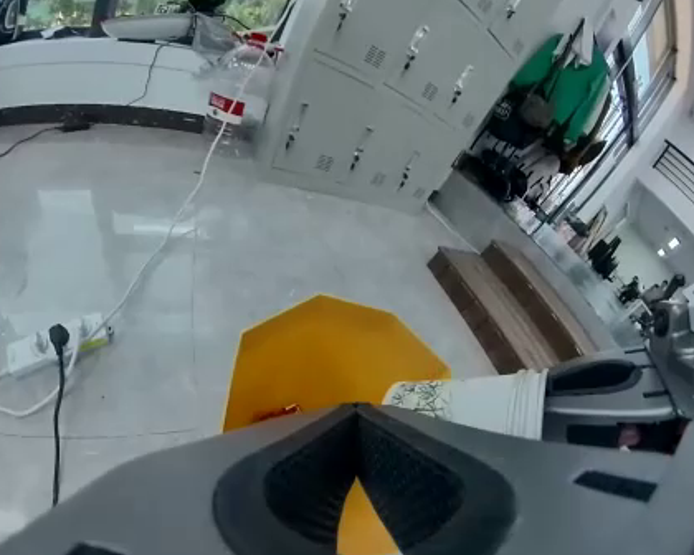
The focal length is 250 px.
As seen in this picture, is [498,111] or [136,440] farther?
[498,111]

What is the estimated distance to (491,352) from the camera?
30.95 inches

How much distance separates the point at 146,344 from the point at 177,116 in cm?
113.9

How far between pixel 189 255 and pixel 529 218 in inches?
78.70

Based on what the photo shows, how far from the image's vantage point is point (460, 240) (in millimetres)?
1529

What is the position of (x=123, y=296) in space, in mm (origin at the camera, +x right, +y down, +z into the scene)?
(-456, 35, 407)

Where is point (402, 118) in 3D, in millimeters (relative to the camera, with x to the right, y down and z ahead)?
(233, -679, 946)

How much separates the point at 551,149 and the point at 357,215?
1930mm

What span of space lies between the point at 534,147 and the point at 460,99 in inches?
53.84

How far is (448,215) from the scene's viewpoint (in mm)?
1725

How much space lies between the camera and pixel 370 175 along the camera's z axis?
1124mm

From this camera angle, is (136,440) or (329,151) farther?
(329,151)

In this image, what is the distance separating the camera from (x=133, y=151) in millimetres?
735

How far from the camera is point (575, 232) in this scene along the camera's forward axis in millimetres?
3758

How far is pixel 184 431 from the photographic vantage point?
1.031 feet

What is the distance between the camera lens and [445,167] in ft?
4.059

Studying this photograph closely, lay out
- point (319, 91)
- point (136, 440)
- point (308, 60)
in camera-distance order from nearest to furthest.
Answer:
point (136, 440) < point (308, 60) < point (319, 91)

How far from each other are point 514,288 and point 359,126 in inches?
38.58

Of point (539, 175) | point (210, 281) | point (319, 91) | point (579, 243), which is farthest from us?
point (579, 243)

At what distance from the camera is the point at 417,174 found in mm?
1213

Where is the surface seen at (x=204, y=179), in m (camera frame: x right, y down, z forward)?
(-0.514, -0.358, 0.799)

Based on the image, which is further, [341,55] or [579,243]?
[579,243]

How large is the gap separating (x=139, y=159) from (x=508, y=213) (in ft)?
6.242
